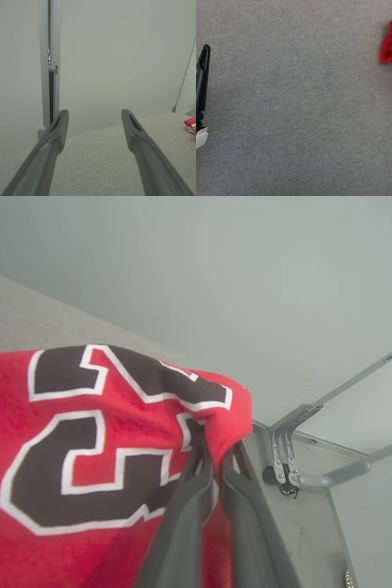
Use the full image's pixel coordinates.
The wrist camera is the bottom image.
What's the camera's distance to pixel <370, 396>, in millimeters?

845 mm

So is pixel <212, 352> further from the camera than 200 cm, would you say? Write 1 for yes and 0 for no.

0

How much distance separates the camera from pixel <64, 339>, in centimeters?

28.4 cm

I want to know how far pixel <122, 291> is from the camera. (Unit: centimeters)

59.8 cm

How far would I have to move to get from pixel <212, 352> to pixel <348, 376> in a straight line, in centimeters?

43.6 cm

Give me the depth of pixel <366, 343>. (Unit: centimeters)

71.7 cm

